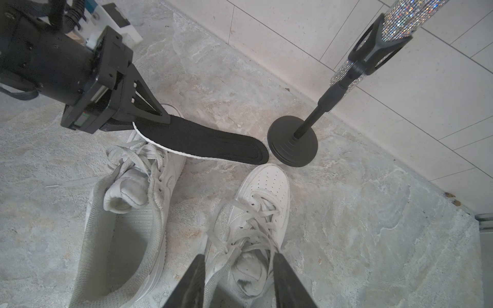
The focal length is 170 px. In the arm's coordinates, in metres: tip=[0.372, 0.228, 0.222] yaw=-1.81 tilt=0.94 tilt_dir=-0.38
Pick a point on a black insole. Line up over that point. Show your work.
Black insole: at (202, 142)
Where the gripper would land: (214, 257)
Offset right in the image ≈ -0.034 m
Offset up in the image ≈ 0.147 m
Image right, in the arm's axes = (cos(yaw), sin(yaw)) = (cos(-1.81), sin(-1.81)) = (-0.237, -0.972)
Image up, in the arm's axes = (-sin(yaw), cos(yaw)) = (0.972, -0.237)
Move = offset right * image right + offset up * image up = -0.034 * (-0.237, -0.972) + 0.147 * (0.972, -0.237) = (0.151, -0.002) m
Target = tip + move = (0.372, 0.228) + (0.151, -0.002) = (0.523, 0.226) m
Distance to move = sqrt(0.151^2 + (-0.002)^2) = 0.151 m
Lined up before moving (within 0.02 m)? 0.151 >= 0.02, so no
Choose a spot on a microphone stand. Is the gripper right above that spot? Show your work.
Microphone stand: at (293, 146)
Where the gripper would land: (214, 257)
Offset right in the image ≈ 0.154 m
Offset up in the image ≈ 0.202 m
Image right, in the arm's axes = (cos(yaw), sin(yaw)) = (cos(-1.81), sin(-1.81)) = (-0.237, -0.972)
Image up, in the arm's axes = (-sin(yaw), cos(yaw)) = (0.972, -0.237)
Move = offset right * image right + offset up * image up = 0.154 * (-0.237, -0.972) + 0.202 * (0.972, -0.237) = (0.160, -0.198) m
Target = tip + move = (0.372, 0.228) + (0.160, -0.198) = (0.532, 0.030) m
Distance to move = sqrt(0.160^2 + (-0.198)^2) = 0.255 m
Lined up (within 0.02 m)? 0.255 >= 0.02, so no
